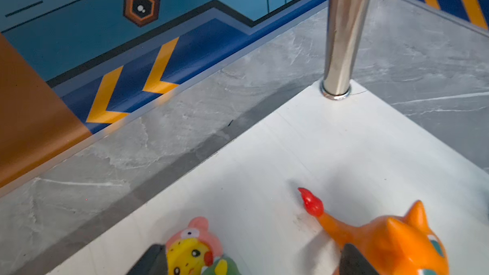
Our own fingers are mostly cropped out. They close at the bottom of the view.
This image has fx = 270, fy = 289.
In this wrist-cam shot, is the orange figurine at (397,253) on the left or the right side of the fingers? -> right
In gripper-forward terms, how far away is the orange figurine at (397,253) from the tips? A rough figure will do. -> 22 millimetres
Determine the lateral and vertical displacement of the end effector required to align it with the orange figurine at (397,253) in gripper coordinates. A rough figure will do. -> right: 70 millimetres; down: 28 millimetres
